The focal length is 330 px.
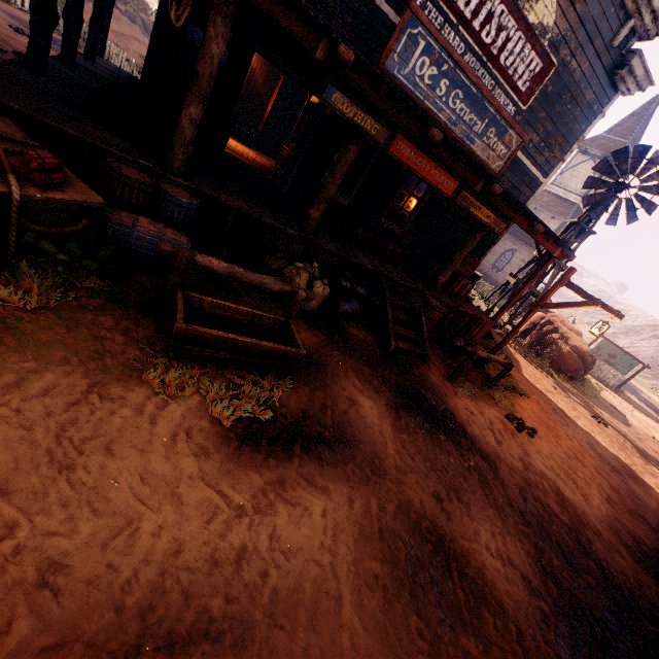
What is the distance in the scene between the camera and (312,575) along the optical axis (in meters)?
2.55

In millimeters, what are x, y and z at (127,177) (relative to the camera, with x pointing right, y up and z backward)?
(-2634, 1977, -4289)

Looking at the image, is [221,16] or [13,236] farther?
[221,16]

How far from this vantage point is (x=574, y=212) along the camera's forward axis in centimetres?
2820

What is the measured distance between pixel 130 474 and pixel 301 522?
1.43m

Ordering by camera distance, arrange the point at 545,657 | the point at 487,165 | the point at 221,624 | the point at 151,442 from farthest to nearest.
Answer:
the point at 487,165
the point at 545,657
the point at 151,442
the point at 221,624

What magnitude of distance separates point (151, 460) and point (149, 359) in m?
1.15

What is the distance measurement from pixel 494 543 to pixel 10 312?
5644mm

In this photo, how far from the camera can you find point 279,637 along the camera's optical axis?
2.14m

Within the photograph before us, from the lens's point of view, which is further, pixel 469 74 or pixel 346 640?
pixel 469 74

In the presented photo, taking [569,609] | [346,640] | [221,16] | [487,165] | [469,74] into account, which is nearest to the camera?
[346,640]

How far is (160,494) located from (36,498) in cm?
71

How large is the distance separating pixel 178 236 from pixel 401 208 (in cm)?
632

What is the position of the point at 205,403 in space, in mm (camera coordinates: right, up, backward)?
(-1248, -741, -3314)

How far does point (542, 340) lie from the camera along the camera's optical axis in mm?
16109

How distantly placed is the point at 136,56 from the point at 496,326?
1037 inches

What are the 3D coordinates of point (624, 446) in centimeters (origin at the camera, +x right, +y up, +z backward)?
(978, -387, -1092)

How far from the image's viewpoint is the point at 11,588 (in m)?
1.72

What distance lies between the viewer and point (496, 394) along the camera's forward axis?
7.95 meters

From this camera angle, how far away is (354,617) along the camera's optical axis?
2473mm

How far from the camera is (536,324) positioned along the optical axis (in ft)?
54.9

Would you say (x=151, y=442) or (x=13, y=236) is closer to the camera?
(x=151, y=442)

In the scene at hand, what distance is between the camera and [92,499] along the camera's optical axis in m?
2.20
